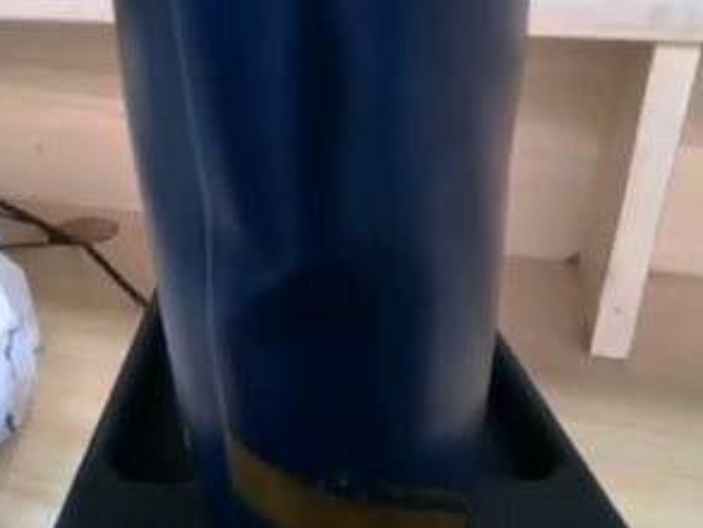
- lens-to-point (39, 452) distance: 330 millimetres
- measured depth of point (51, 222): 542 millimetres
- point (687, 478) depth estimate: 337 millimetres
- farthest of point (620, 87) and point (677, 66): Point (620, 87)
